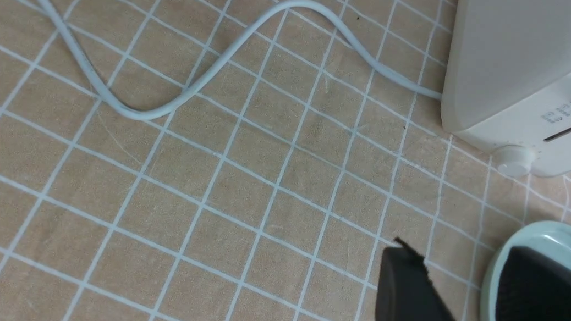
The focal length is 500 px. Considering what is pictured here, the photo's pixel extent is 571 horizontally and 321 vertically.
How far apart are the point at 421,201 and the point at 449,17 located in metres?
0.21

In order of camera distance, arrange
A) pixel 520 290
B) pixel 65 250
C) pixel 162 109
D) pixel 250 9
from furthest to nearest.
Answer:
1. pixel 250 9
2. pixel 162 109
3. pixel 65 250
4. pixel 520 290

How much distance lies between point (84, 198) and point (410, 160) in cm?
28.8

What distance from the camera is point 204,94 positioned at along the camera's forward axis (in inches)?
14.96

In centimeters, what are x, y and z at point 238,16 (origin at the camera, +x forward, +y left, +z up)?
(41.5, 3.9, 12.1)

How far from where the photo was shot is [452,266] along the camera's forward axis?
0.45 metres

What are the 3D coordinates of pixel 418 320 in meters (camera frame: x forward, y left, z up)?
(0.083, -0.022, -0.026)

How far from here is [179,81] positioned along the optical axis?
1.222ft

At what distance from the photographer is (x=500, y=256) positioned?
460mm

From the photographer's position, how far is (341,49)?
45.9 cm

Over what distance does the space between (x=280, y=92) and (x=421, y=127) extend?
0.498ft

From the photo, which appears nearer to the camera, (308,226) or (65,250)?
(65,250)

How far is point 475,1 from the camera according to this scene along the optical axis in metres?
0.48

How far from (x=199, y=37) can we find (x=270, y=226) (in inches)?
6.26

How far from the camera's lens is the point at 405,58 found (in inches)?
19.33

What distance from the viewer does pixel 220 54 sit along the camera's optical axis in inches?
15.59

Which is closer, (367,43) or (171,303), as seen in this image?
(171,303)

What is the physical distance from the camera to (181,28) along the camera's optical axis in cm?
38.6

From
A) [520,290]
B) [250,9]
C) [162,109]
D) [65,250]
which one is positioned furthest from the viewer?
[250,9]

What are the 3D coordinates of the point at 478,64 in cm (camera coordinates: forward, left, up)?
(43.3, -16.5, 8.3)

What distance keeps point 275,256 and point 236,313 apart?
50mm

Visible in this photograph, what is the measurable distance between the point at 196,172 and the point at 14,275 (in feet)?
0.43

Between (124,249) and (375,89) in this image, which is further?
(375,89)
